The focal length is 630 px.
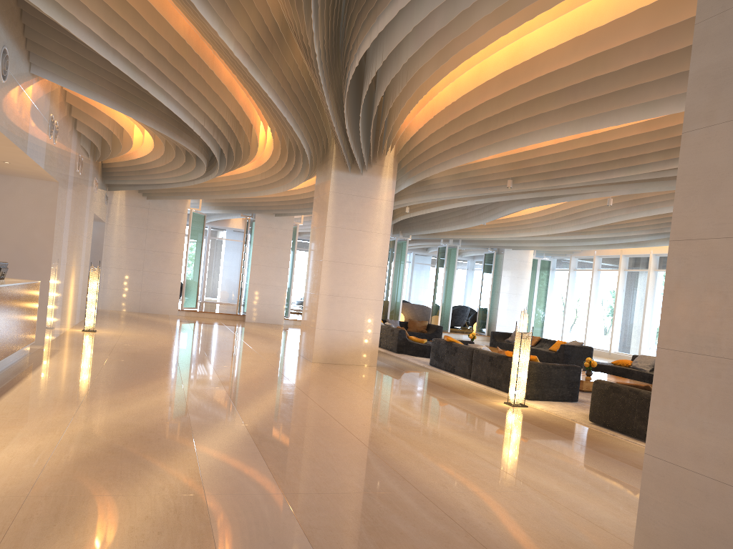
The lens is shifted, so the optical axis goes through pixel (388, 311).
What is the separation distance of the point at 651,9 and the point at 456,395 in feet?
18.6

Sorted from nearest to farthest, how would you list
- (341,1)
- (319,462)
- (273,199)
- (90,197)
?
1. (319,462)
2. (341,1)
3. (90,197)
4. (273,199)

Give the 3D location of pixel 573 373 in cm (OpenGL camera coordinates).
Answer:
(286, -96, -979)

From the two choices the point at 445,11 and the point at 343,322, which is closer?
the point at 445,11

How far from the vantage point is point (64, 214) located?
1092 centimetres

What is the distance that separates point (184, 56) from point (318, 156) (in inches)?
213

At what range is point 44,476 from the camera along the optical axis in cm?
407

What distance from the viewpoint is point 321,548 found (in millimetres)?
3405

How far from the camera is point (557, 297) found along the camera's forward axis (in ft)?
81.3

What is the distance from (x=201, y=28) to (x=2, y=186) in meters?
5.37

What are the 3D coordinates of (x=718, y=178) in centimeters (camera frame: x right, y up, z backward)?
(177, 71, -340)

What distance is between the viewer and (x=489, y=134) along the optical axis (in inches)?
344

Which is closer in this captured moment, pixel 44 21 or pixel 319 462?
pixel 319 462

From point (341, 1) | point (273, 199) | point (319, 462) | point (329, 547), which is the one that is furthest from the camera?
point (273, 199)

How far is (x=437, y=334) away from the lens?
19101mm

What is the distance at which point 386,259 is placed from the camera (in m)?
11.9

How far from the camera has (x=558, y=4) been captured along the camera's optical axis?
222 inches

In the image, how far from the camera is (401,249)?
75.7 ft

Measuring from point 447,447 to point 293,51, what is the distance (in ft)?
15.0

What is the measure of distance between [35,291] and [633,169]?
28.7ft

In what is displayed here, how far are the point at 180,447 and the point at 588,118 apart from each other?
566cm

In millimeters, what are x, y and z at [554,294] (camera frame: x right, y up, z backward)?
(6529, 639, -24981)

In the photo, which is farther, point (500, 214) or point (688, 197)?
point (500, 214)
